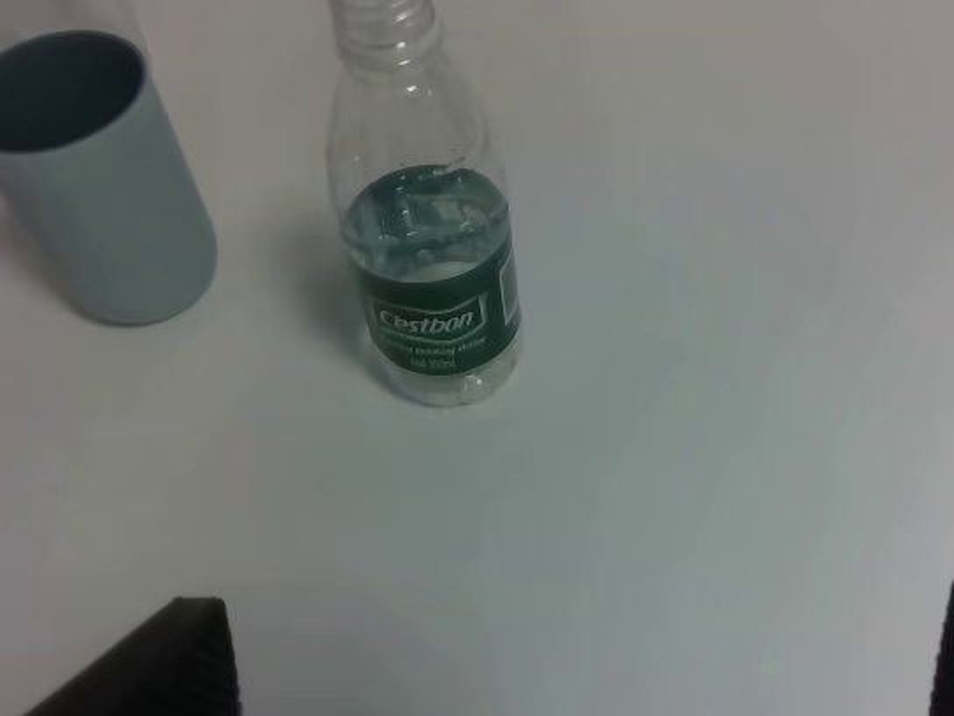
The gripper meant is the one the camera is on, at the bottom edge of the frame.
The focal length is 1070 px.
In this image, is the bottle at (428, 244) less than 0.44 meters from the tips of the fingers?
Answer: Yes
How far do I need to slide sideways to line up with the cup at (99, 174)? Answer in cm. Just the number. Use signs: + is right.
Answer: -16.0
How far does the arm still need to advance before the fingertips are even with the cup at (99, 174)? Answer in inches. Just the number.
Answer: 11.6
